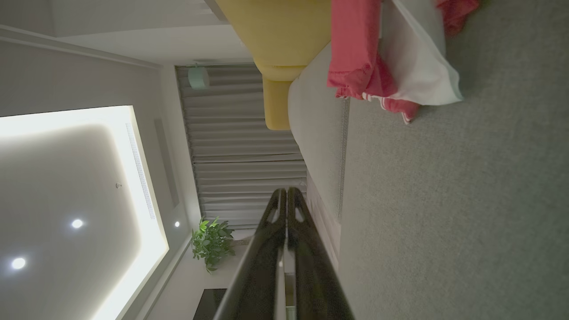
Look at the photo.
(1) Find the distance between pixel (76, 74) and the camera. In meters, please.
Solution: 1.95
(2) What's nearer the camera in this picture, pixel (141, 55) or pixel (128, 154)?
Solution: pixel (141, 55)
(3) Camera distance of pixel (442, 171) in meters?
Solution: 0.15
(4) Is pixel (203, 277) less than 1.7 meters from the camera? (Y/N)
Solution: N
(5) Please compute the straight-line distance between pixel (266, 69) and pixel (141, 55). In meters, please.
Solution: 1.80
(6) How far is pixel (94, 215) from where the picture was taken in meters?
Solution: 2.28
